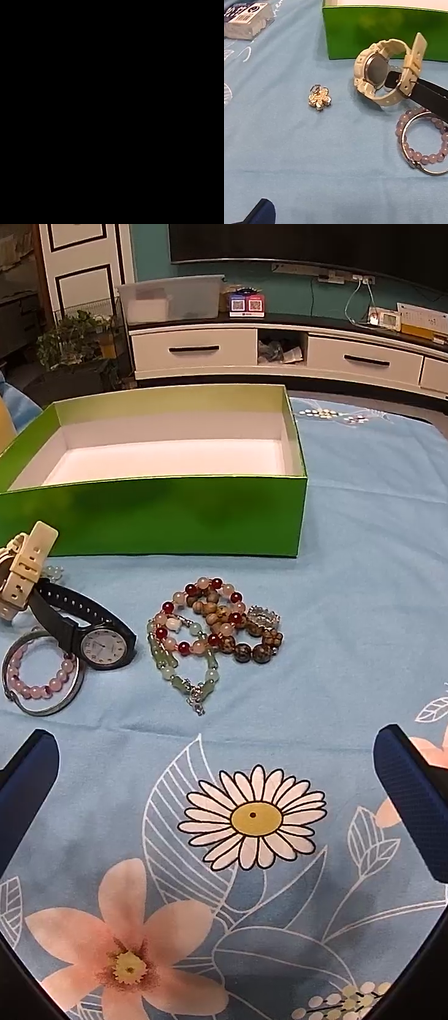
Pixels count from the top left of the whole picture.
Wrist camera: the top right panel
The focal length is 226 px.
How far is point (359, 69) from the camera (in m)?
0.205
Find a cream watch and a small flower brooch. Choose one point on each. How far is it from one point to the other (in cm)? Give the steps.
Cream watch: at (385, 71), depth ~ 22.0 cm
Small flower brooch: at (319, 97), depth ~ 21.1 cm
Difference in the image plane ~ 7.0 cm
Depth difference = 22.0 - 21.1 = 0.9 cm
Total distance = sqrt(difference in the image plane**2 + depth difference**2) = sqrt(7.0**2 + 0.9**2) = 7.1 cm
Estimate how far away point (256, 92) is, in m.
0.226
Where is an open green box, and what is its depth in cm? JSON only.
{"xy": [433, 31], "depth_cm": 21.6}
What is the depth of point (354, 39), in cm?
22.6
